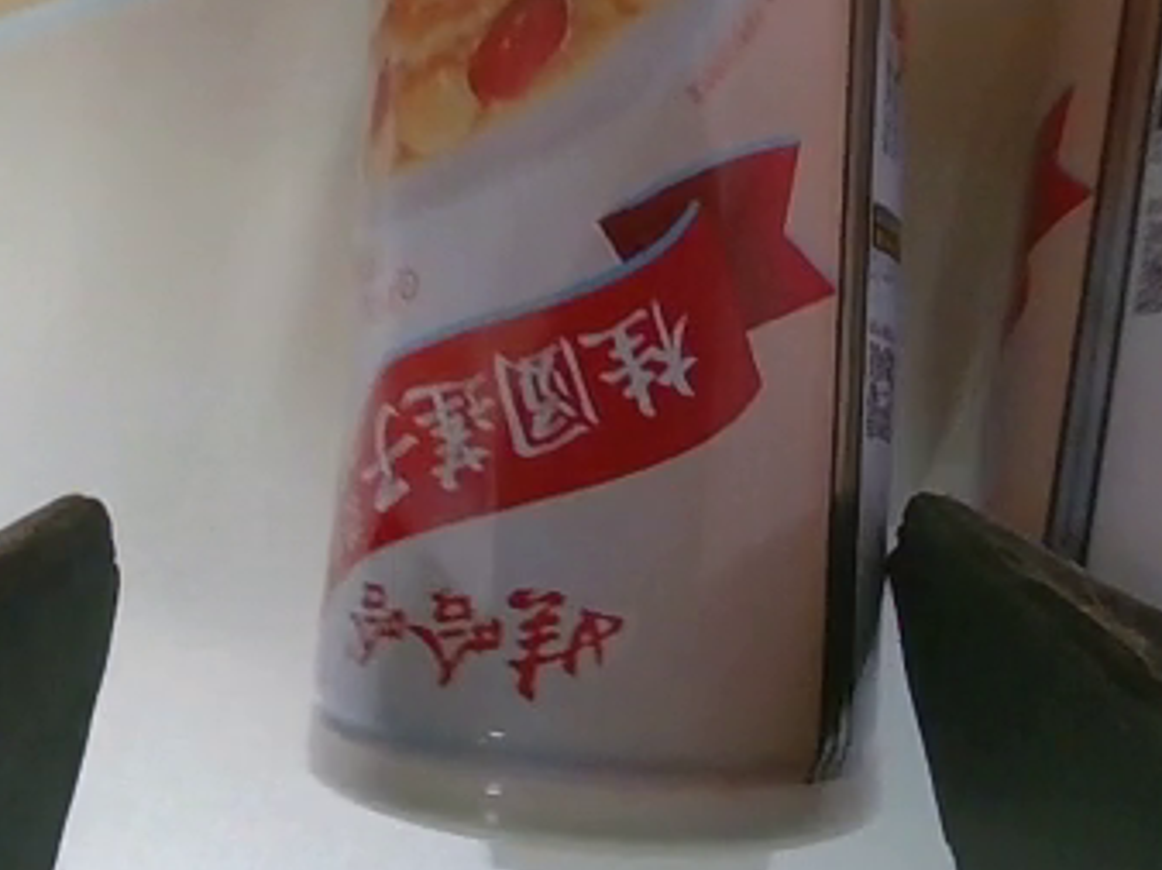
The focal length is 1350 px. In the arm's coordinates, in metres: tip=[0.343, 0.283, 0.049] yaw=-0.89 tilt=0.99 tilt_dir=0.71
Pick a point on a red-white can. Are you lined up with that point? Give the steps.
Red-white can: pixel (593, 238)
Going straight down, the gripper lands at: (499, 525)
Offset right in the image ≈ 0.010 m
Offset up in the image ≈ 0.028 m
Image right, in the arm's axes = (cos(yaw), sin(yaw)) = (cos(-0.89), sin(-0.89)) = (0.629, -0.777)
Image up, in the arm's axes = (-sin(yaw), cos(yaw)) = (0.777, 0.629)
Move = offset right * image right + offset up * image up = 0.010 * (0.629, -0.777) + 0.028 * (0.777, 0.629) = (0.028, 0.010) m
New position = tip + move = (0.343, 0.283) + (0.028, 0.010) = (0.371, 0.293) m
Length of the move = sqrt(0.028^2 + 0.010^2) = 0.030 m
Lined up (within 0.02 m)? 0.030 >= 0.02, so no
